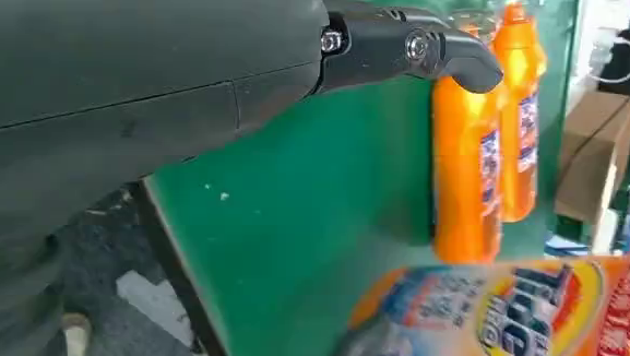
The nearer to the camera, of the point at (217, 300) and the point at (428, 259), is the point at (217, 300).
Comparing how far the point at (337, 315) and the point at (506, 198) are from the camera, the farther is the point at (506, 198).
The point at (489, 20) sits 45.6 centimeters from the camera.
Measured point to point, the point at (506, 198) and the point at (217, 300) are 37.2 centimeters apart.
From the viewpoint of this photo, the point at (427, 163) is 46.6 centimeters away.
